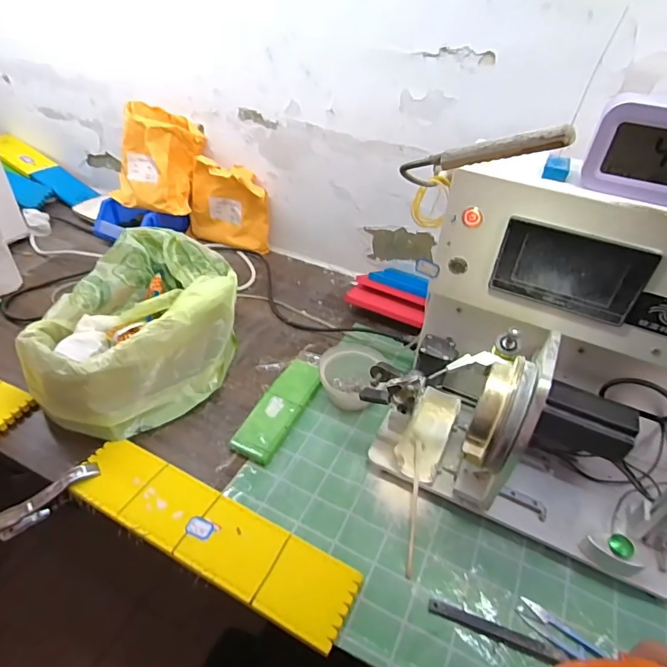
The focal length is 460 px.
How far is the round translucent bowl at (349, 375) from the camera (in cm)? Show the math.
Edges: (351, 343), (351, 411)
True size ≈ 9.9 cm
Apparent size = 411 − 343 = 68 px
Distance from the camera = focal length × true size / apparent size = 460 × 9.9 / 68 = 67.0 cm
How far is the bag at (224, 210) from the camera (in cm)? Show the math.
Edges: (199, 156), (266, 252)
True size ≈ 24.0 cm
Apparent size = √((266 − 199)² + (252 − 156)²) = 117 px
Distance from the camera = focal length × true size / apparent size = 460 × 24.0 / 117 = 94.4 cm
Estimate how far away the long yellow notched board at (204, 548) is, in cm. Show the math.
Edges: (88, 460), (348, 615)
True size ≈ 33.2 cm
Apparent size = √((348 − 88)² + (615 − 460)²) = 303 px
Distance from the camera = focal length × true size / apparent size = 460 × 33.2 / 303 = 50.4 cm
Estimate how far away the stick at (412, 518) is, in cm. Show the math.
Edges: (417, 443), (409, 579)
True size ≈ 16.0 cm
Apparent size = √((417 − 409)² + (579 − 443)²) = 136 px
Distance from the camera = focal length × true size / apparent size = 460 × 16.0 / 136 = 54.1 cm
